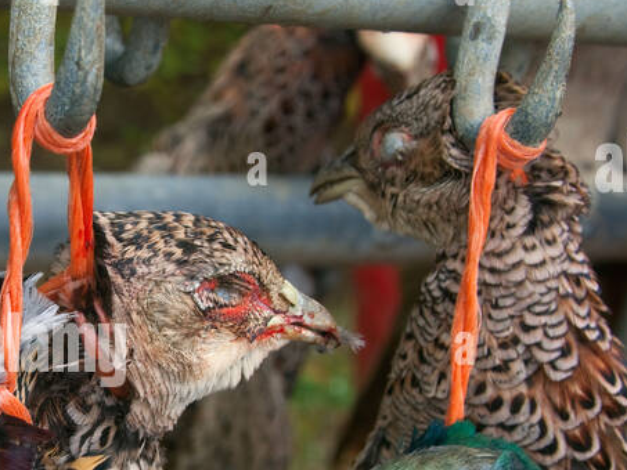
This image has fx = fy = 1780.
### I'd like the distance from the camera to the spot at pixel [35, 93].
423 mm

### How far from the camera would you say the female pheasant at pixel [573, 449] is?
576 mm

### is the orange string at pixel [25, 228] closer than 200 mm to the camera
No

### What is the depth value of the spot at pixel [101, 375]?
522 mm

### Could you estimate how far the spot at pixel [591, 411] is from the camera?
577 mm

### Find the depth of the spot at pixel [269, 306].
532 mm

